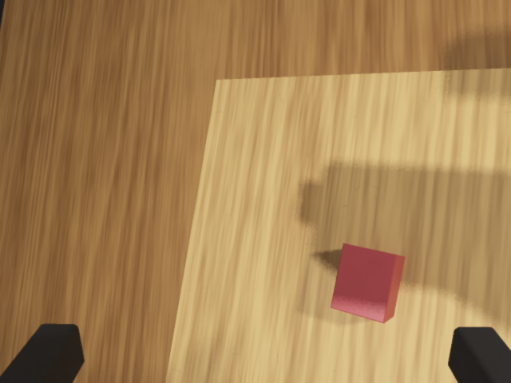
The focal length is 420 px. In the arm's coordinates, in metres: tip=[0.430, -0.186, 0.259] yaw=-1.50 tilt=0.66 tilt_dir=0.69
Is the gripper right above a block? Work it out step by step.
Block: at (367, 282)
Spot straight below the gripper: (373, 302)
Offset right in the image ≈ -0.003 m
Offset up in the image ≈ 0.012 m
Image right, in the arm's axes = (cos(yaw), sin(yaw)) = (cos(-1.50), sin(-1.50)) = (0.071, -0.997)
Image up, in the arm's axes = (-sin(yaw), cos(yaw)) = (0.997, 0.071)
Move = offset right * image right + offset up * image up = -0.003 * (0.071, -0.997) + 0.012 * (0.997, 0.071) = (0.012, 0.004) m
Goal = tip + move = (0.430, -0.186) + (0.012, 0.004) = (0.442, -0.182) m
Distance to move = sqrt(0.012^2 + 0.004^2) = 0.013 m
Lined up (within 0.02 m)? 0.013 < 0.02, so yes
